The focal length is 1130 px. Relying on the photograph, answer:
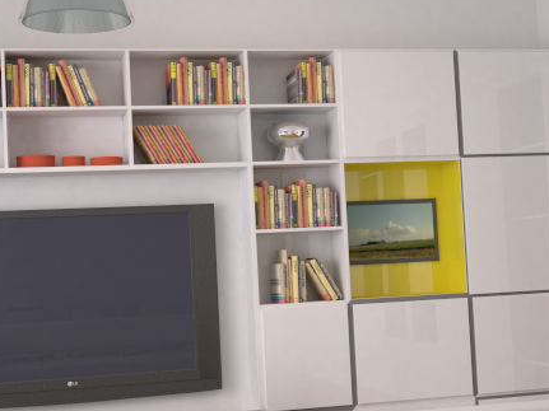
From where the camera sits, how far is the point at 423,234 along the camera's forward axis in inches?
272

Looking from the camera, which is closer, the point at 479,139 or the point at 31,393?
the point at 31,393

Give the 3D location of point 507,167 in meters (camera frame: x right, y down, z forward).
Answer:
(1.40, -0.23, 6.75)

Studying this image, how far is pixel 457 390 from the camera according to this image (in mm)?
6583

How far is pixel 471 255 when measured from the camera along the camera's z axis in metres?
6.66

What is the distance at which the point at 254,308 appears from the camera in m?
6.39

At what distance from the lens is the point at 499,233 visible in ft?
22.0

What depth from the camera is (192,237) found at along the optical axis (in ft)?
21.4

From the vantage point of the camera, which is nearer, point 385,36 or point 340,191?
point 340,191

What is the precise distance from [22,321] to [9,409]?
50cm

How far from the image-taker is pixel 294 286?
647 cm

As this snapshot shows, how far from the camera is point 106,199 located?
651 centimetres

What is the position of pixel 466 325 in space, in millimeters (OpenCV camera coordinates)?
(1135, 706, 6620)

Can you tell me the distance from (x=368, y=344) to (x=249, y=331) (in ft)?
2.29

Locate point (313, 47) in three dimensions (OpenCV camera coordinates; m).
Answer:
(0.24, -0.97, 6.94)

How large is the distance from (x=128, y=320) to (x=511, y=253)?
7.52 ft

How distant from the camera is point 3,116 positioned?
242 inches

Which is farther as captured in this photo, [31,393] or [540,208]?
[540,208]

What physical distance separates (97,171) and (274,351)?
4.62 feet

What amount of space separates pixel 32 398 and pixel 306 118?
2264 mm

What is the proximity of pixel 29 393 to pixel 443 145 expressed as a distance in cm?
276
